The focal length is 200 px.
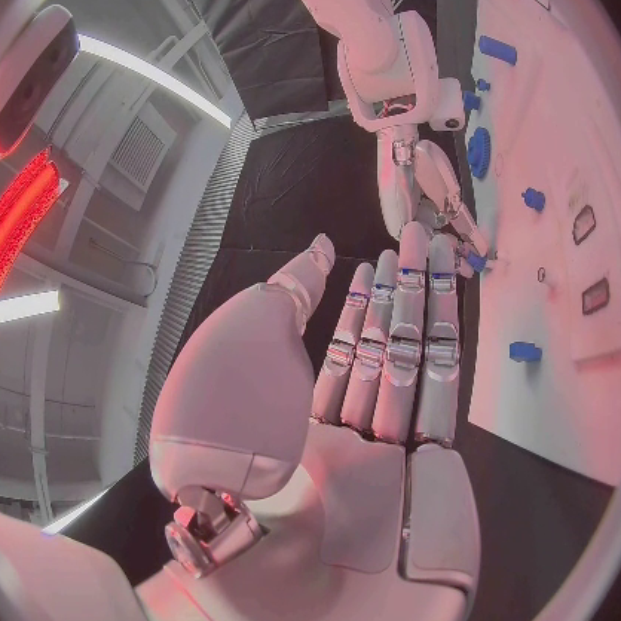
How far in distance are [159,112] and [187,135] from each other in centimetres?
41.5

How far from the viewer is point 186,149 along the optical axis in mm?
1682

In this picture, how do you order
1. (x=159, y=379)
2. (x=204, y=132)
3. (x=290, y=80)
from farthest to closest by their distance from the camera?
(x=204, y=132) → (x=159, y=379) → (x=290, y=80)

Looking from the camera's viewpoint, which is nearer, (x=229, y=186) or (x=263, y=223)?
(x=263, y=223)

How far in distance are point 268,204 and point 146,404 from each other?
1.619 meters

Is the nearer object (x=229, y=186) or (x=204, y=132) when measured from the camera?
(x=229, y=186)

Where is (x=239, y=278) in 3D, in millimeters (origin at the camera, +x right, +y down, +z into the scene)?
(-379, -139, 1031)

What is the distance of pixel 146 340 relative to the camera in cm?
137.0

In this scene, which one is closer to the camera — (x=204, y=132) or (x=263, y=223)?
(x=263, y=223)

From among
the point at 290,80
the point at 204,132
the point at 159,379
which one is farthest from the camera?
the point at 204,132

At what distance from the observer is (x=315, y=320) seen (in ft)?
2.583

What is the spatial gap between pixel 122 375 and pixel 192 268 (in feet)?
3.853

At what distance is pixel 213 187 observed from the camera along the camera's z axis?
1.390 metres

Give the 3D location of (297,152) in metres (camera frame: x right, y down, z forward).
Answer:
(-0.067, -0.747, 1.042)

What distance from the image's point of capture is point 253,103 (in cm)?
105.4

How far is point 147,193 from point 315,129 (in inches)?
71.77

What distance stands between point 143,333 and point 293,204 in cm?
157.6

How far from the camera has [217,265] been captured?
44.89 inches

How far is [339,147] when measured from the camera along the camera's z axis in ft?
3.058

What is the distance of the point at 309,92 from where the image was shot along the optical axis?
3.178 feet

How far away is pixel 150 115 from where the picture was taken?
1228 millimetres

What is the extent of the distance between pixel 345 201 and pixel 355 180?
105 mm

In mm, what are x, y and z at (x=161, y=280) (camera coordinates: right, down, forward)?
(-1291, -211, 1437)
